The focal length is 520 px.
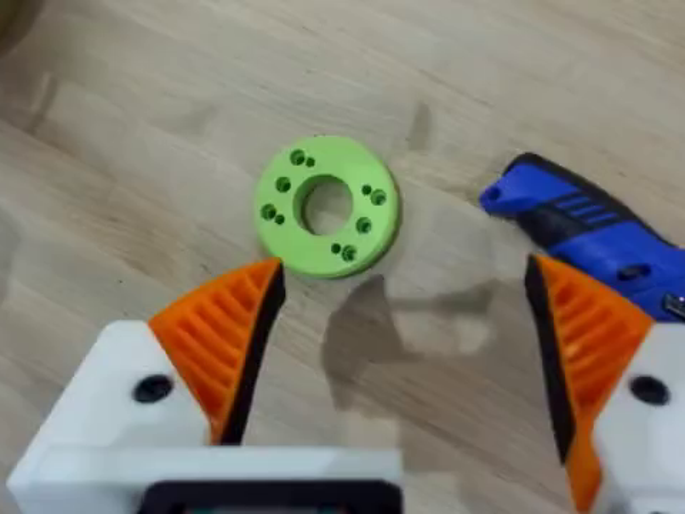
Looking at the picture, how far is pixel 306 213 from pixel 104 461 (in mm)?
231

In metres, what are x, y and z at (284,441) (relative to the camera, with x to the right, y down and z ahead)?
(-0.036, 0.116, 0.333)

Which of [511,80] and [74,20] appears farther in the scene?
[74,20]

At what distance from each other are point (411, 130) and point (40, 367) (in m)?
0.30

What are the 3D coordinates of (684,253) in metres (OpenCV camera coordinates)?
(0.181, -0.002, 0.262)

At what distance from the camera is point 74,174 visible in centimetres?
38.3

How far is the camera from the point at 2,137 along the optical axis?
39.9 cm

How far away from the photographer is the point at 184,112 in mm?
370

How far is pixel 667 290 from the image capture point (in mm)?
258

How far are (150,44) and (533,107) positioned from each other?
0.27 meters

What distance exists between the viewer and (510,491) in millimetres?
300

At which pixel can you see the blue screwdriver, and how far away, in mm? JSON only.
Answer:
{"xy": [638, 271], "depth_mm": 262}

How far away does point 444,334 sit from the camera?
1.040ft

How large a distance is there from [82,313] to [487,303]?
0.27 meters

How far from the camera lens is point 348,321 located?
1.086 feet

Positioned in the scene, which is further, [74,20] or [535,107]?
[74,20]

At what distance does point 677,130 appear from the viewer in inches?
11.73

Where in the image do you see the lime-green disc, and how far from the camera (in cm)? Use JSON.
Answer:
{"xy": [326, 204], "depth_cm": 33.8}
